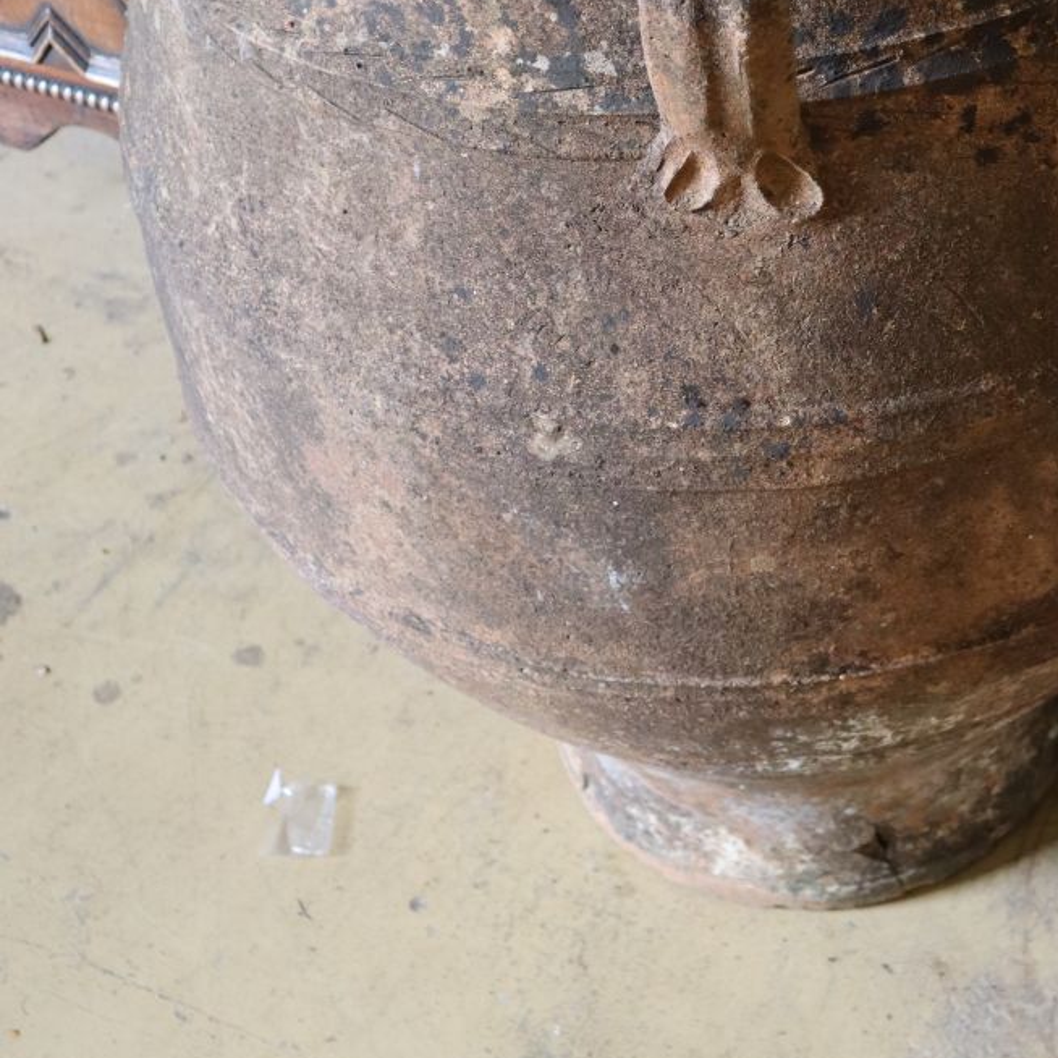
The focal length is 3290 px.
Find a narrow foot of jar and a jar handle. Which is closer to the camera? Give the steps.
Narrow foot of jar: pixel (830, 817), depth: about 195.7 cm
Jar handle: pixel (722, 26), depth: about 147.0 cm
Comparison: 147.0 < 195.7
Closer to the camera: jar handle
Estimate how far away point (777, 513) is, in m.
1.62
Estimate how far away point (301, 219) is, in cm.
162.9
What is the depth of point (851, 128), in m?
1.54
